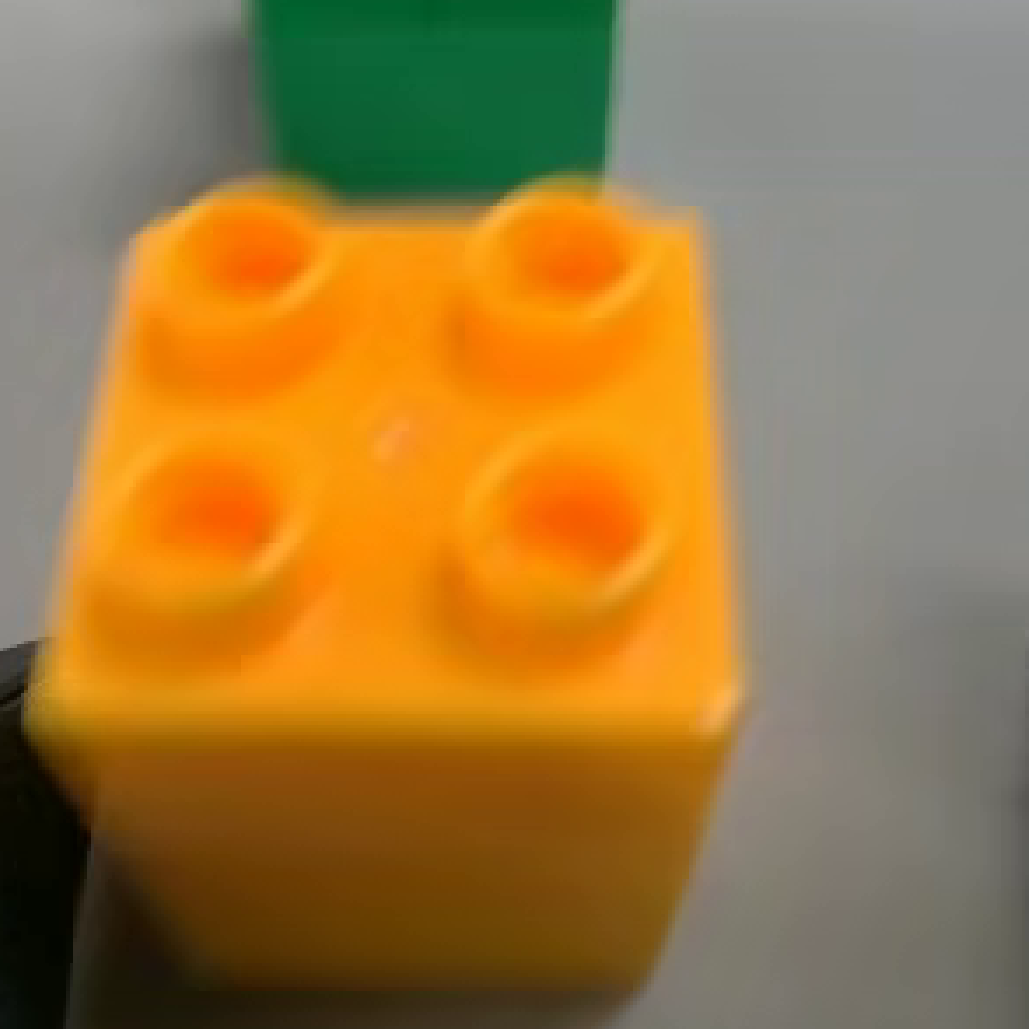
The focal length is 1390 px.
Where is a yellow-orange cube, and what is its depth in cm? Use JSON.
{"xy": [390, 684], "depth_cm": 6.5}
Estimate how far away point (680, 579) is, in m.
0.068
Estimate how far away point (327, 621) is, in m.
0.067
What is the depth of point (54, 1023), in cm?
8.5
